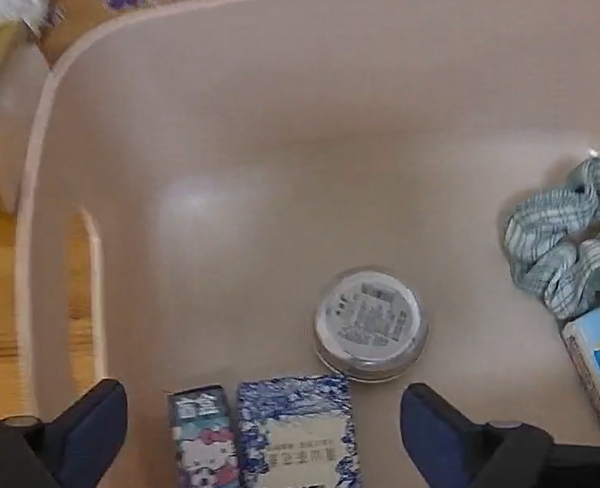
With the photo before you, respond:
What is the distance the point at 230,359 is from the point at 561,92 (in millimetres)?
214

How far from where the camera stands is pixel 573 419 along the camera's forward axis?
0.818 ft

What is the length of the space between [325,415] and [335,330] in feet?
0.127

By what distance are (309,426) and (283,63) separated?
5.91 inches

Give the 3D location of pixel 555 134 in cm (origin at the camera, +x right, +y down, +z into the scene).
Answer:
(14.2, -6.1, 31.2)

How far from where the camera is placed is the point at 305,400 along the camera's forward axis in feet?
0.790

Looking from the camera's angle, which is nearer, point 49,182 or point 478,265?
point 49,182

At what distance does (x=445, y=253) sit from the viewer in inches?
11.47

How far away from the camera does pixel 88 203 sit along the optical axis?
0.728 ft

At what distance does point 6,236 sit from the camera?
299 mm

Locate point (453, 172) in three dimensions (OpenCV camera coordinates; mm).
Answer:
(80, -37, 310)

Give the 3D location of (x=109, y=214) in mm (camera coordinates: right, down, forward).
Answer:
(-79, -13, 245)

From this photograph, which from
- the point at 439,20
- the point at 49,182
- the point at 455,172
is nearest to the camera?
the point at 49,182

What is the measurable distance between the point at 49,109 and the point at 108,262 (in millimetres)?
71

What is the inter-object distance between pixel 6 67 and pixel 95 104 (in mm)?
101

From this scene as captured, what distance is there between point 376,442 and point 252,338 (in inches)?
2.85

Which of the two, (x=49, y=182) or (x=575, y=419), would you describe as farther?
(x=575, y=419)

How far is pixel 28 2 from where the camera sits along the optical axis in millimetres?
331

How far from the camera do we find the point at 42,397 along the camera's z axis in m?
0.153

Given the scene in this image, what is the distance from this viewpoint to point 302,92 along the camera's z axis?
26.6 centimetres

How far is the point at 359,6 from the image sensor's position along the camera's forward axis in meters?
0.232

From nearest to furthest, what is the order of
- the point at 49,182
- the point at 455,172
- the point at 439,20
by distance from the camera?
the point at 49,182 → the point at 439,20 → the point at 455,172

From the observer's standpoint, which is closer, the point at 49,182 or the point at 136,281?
the point at 49,182
